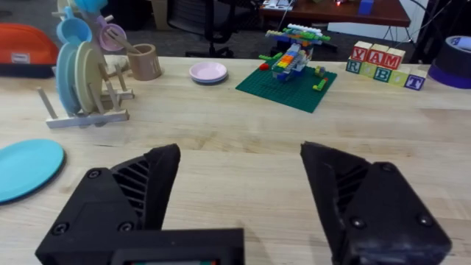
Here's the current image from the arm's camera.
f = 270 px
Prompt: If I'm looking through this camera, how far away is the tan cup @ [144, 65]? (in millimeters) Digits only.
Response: 545

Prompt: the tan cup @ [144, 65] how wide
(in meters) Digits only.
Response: 0.056

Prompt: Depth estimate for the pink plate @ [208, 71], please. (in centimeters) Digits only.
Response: 58.0

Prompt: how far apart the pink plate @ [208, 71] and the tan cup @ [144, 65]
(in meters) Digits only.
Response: 0.130

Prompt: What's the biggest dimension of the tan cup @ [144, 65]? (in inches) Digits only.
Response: 3.1

